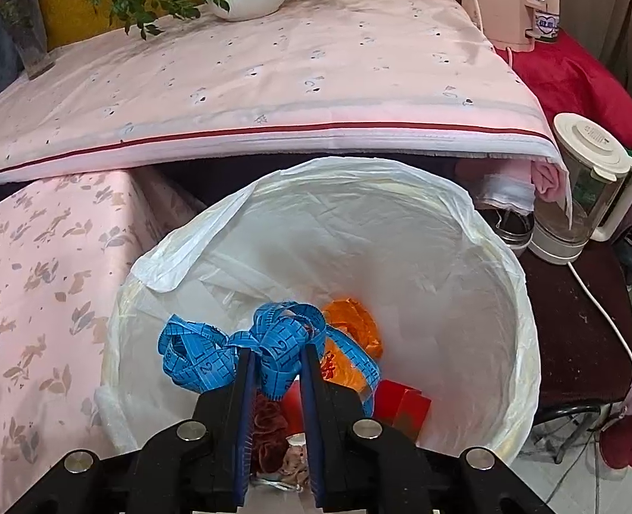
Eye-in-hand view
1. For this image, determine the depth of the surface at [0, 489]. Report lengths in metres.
0.142 m.
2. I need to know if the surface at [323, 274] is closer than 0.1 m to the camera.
No.
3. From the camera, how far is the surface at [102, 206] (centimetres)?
31.6 cm.
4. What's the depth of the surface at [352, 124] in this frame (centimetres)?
28.9 cm.
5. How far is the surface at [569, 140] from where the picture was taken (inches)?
16.0 in.
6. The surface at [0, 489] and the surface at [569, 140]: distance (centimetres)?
70.3 cm.
